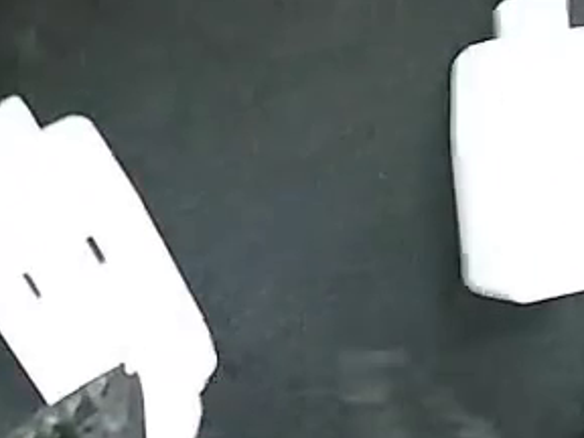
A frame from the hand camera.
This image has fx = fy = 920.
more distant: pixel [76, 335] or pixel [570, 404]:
pixel [570, 404]
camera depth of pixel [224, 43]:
7 inches
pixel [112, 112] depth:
7 inches
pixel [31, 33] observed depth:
6 inches
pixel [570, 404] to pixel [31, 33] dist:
6 inches
